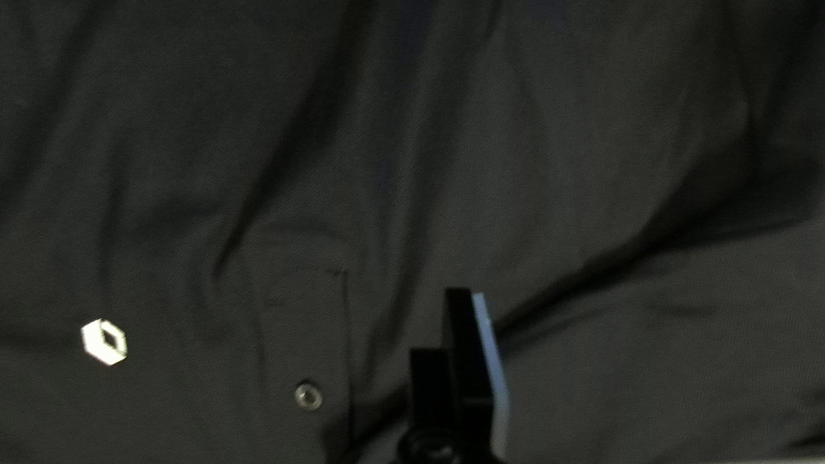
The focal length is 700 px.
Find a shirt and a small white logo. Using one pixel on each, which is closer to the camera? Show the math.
Shirt: at (588, 125), depth ≈ 21.3 cm
Small white logo: at (105, 343), depth ≈ 29.7 cm
Depths: 21.3 < 29.7
Answer: shirt
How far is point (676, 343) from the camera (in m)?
0.239
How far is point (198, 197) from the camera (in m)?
0.255
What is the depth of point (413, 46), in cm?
21.3
